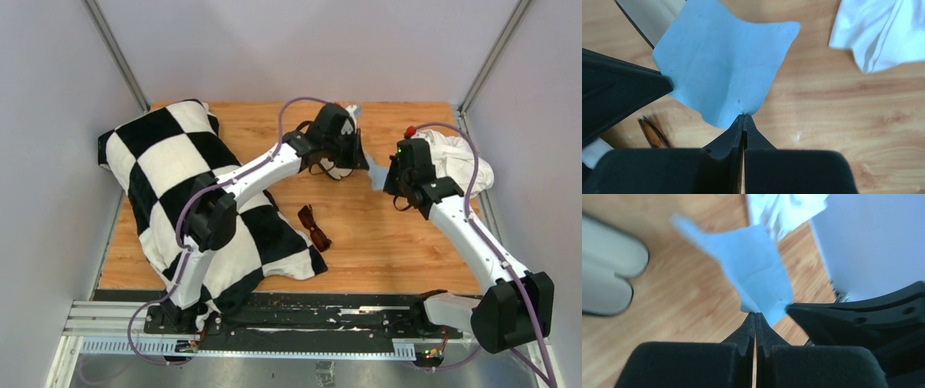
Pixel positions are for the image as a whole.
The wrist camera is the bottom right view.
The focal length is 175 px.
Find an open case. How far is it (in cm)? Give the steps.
Location: (606, 270)
Edge pixels: (615, 228), (615, 314)
Size in the image = 314 - 228 = 86 px
Real size: about 11.0 cm
Depth = focal length * real size / size in the image = 175 * 11.0 / 86 = 22.4 cm
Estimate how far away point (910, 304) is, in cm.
12.0
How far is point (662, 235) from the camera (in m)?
0.253
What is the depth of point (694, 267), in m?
0.285
